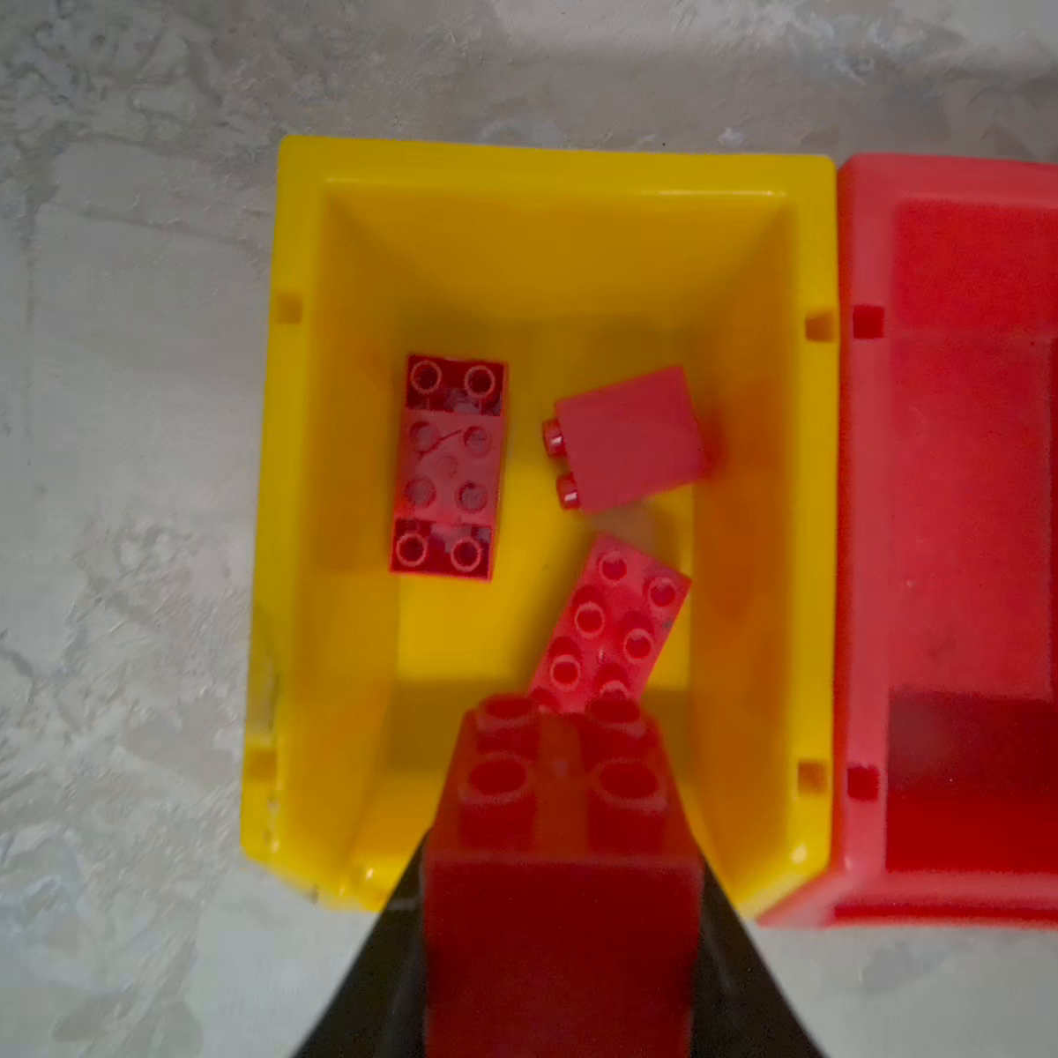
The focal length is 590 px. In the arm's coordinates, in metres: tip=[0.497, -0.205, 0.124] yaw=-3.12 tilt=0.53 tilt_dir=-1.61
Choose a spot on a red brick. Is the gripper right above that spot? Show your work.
Red brick: pixel (562, 851)
Spot straight below the gripper: (556, 847)
Offset right in the image ≈ -0.001 m
Offset up in the image ≈ 0.013 m
Image right, in the arm's axes = (cos(yaw), sin(yaw)) = (cos(-3.12), sin(-3.12)) = (-1.000, -0.022)
Image up, in the arm's axes = (-sin(yaw), cos(yaw)) = (0.022, -1.000)
Move = offset right · image right + offset up · image up = -0.001 · (-1.000, -0.022) + 0.013 · (0.022, -1.000) = (0.001, -0.013) m
Goal = tip + move = (0.497, -0.205) + (0.001, -0.013) = (0.498, -0.218) m
Distance to move = √(0.001² + (-0.013)²) = 0.013 m
Lined up (within 0.02 m)? 0.013 < 0.02, so yes
